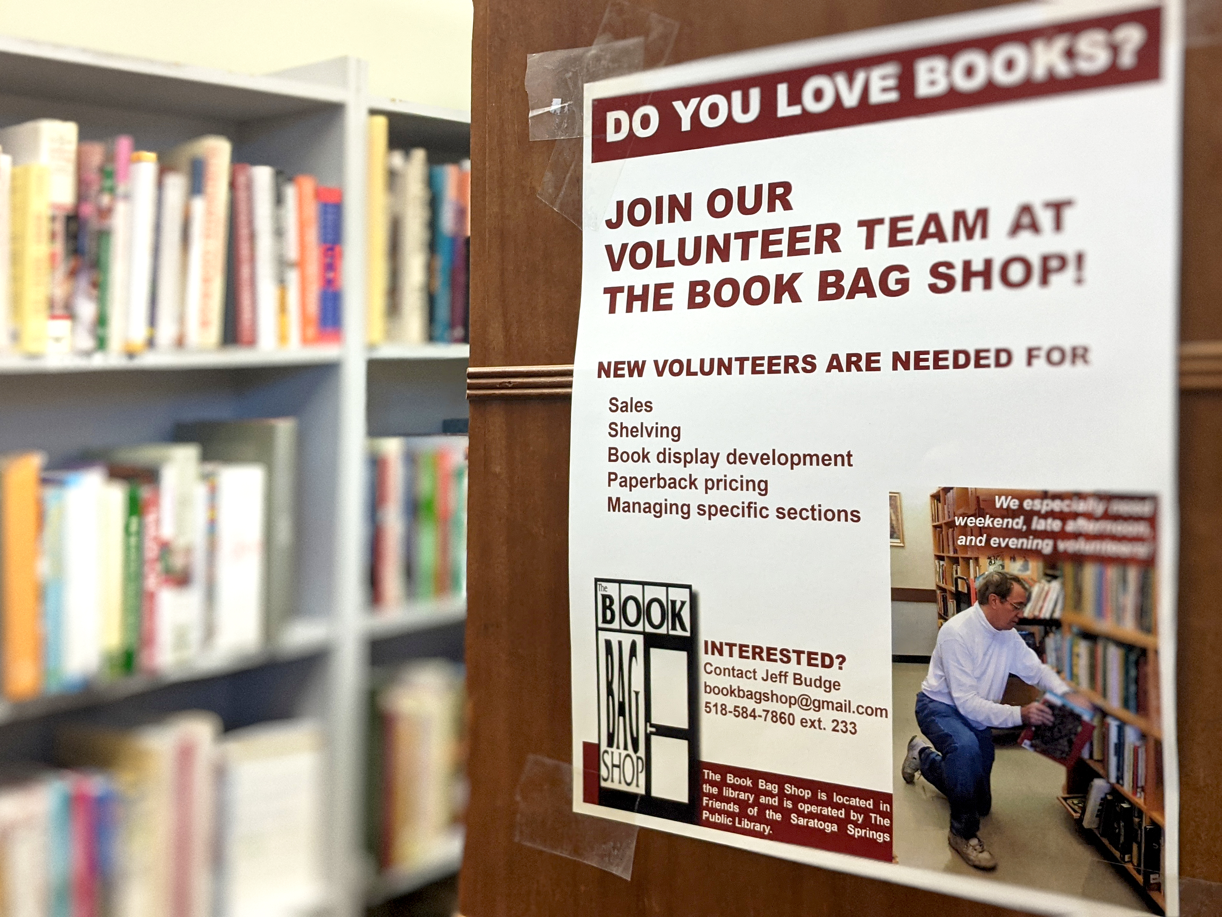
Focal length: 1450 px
Question: Compare the real-world size of the tape piece at poster bottom at (567,824) and the colorful book spine at (375,233). Which is larger?
Answer: the colorful book spine

Question: From this vantage point, how far off is the colorful book spine at (375,233)?
Answer: 135.6 centimeters, roughly.

Question: Hey, how wide's the colorful book spine at (375,233)?
Answer: 1.8 centimeters

Question: How far off is the tape piece at poster bottom at (567,824) from whoever took this picture?
Answer: Looks like 58.6 centimeters.

Question: What is the direct line distance between the tape piece at poster bottom at (567,824) and the colorful book spine at (375,233)?
Answer: My estimate is 87.3 centimeters.

